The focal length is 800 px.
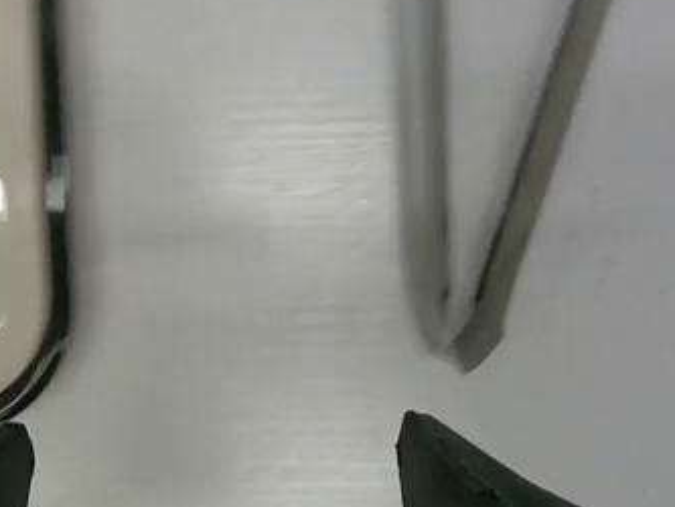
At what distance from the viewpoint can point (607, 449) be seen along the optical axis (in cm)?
29.7

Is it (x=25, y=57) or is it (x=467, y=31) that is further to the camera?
(x=467, y=31)

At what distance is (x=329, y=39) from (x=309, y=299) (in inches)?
3.26

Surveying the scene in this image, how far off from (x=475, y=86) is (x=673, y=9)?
72mm

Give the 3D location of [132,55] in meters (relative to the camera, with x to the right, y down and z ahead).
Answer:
(-0.064, -0.061, 0.248)

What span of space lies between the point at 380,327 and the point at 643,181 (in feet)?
0.337

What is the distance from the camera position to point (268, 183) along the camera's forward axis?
0.261m

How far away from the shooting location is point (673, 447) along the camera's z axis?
11.91 inches

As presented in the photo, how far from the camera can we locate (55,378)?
252 mm

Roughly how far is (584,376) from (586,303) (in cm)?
2.6

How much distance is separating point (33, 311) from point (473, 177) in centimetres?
14.9

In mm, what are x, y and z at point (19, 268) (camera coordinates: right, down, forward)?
(-100, 4, 243)

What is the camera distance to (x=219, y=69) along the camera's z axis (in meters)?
0.255

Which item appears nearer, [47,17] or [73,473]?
[47,17]

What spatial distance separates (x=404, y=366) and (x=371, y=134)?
0.257 ft

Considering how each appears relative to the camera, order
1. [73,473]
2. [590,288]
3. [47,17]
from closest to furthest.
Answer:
1. [47,17]
2. [73,473]
3. [590,288]

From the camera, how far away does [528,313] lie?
28.5 cm

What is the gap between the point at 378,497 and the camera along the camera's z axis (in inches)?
11.04

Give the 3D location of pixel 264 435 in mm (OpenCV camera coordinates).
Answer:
(-25, 62, 269)

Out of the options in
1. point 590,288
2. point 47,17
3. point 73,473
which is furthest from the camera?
point 590,288

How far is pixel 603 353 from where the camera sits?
29.3cm

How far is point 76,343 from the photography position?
0.253 m

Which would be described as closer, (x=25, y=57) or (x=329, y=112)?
(x=25, y=57)
